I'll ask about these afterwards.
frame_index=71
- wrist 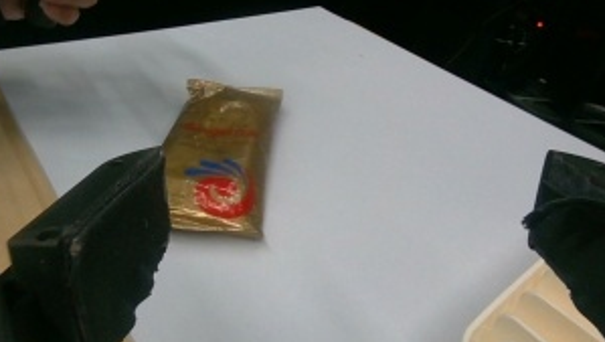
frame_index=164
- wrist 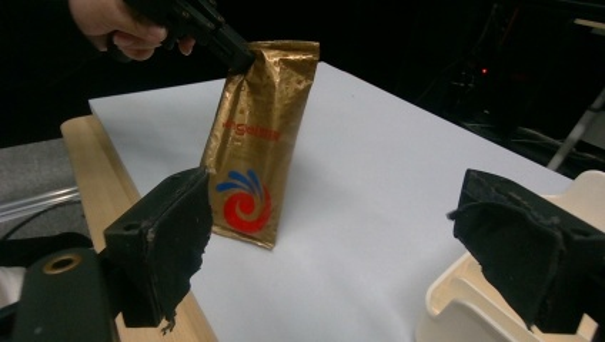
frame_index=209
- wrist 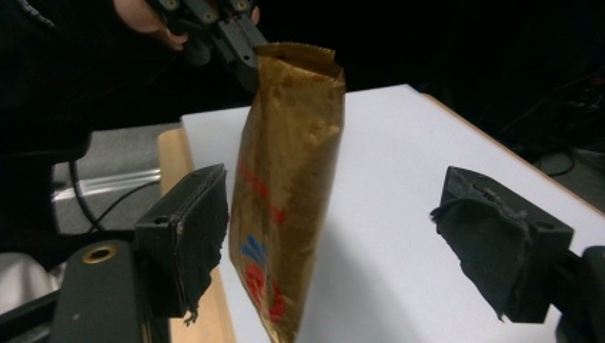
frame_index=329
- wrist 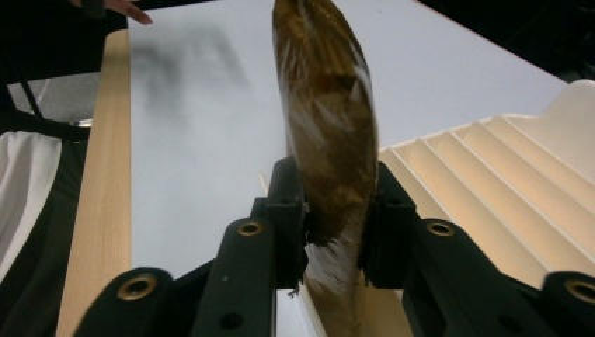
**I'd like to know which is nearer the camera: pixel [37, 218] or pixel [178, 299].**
pixel [178, 299]

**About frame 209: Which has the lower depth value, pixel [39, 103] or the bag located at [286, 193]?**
the bag located at [286, 193]

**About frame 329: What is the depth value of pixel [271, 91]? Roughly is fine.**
15 inches

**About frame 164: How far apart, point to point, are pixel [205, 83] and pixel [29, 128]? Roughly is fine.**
40 inches

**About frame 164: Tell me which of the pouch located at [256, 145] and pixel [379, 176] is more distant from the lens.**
pixel [379, 176]

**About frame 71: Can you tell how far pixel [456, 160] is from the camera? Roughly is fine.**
17 inches

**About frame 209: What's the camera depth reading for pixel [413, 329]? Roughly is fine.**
12 inches

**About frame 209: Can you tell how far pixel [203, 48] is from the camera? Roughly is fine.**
11 inches

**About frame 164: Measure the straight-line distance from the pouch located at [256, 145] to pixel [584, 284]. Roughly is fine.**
10 inches

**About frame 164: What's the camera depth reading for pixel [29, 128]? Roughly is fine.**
46 inches

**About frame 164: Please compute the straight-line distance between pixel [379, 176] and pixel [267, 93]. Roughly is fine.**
8 inches

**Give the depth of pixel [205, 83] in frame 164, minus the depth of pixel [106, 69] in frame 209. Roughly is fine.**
11 inches

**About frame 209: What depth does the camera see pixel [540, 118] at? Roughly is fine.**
55 inches

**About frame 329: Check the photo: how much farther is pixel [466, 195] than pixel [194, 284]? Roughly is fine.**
5 inches

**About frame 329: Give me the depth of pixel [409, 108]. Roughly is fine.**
13 inches

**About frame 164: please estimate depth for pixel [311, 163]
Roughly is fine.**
16 inches

